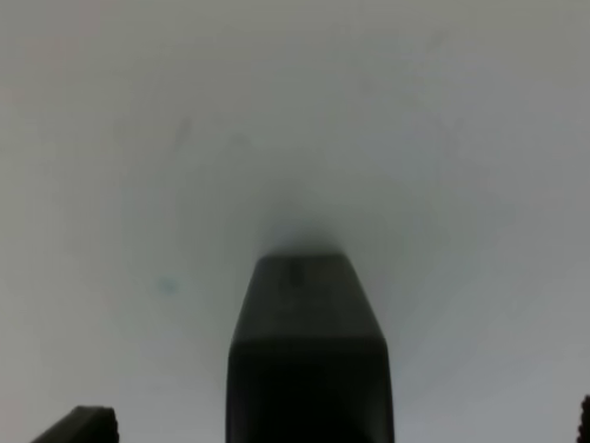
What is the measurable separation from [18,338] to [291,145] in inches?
4.51

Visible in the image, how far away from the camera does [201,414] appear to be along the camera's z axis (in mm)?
255

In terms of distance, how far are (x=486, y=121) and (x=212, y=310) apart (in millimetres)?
114

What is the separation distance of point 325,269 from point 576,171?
95 mm

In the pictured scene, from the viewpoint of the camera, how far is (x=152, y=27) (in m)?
0.237

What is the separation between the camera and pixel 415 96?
24.0 cm

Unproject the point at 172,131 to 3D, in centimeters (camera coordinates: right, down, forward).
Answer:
(-4.1, -3.0, 24.1)

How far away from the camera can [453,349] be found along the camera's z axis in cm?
25.2

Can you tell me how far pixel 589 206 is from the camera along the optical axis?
246 millimetres

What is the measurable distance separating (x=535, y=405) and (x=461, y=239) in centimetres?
6.7

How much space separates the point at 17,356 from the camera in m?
0.251

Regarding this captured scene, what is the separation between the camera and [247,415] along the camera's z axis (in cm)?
14.4

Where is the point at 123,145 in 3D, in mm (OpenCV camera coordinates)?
(-57, -25, 242)

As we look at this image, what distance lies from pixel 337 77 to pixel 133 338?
11.3cm

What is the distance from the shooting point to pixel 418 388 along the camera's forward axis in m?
0.254

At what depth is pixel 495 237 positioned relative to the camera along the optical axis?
0.247 metres

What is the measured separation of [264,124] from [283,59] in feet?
0.072

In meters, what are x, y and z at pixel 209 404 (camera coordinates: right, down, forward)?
(-0.030, 0.065, 0.254)
